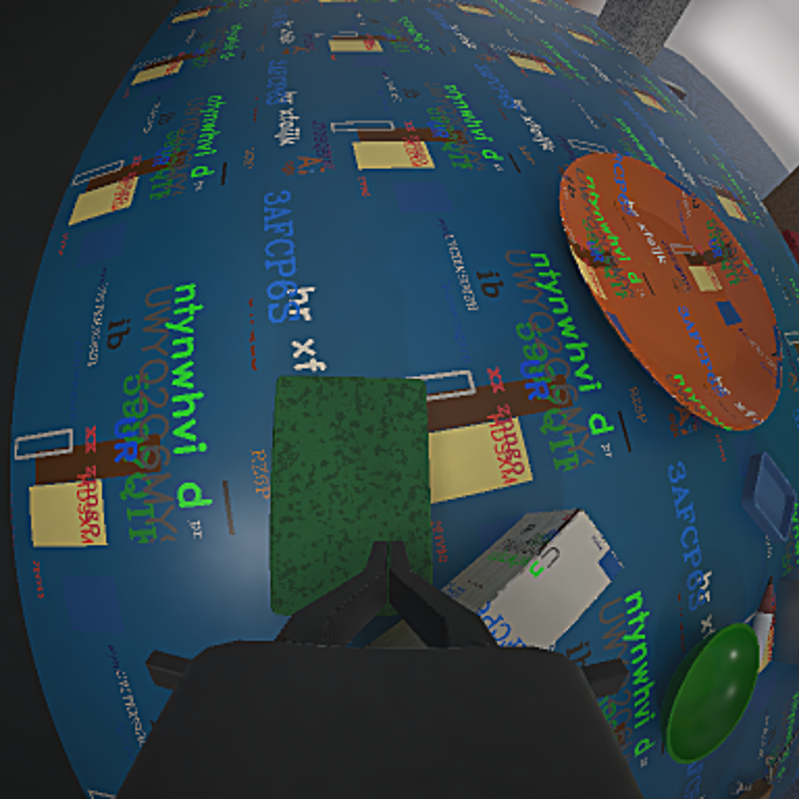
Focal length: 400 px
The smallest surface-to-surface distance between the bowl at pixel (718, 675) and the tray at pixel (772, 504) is 8.7 cm.
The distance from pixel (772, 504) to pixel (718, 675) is 14.6 cm.
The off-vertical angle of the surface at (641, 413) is 90 deg.
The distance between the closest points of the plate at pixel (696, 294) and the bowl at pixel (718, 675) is 12.6 cm.
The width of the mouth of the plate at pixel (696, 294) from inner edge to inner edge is 24.4 cm.
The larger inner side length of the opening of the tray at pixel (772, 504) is 6.8 cm.
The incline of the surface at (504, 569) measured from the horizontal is 90 deg.
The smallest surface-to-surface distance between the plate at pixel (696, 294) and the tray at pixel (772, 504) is 3.6 cm.
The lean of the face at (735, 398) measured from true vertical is 58 deg.
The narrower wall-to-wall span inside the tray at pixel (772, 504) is 4.4 cm.
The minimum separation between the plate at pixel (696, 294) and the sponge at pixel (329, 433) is 11.6 cm.
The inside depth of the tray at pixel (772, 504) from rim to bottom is 1.0 cm.
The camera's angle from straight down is 19 deg.
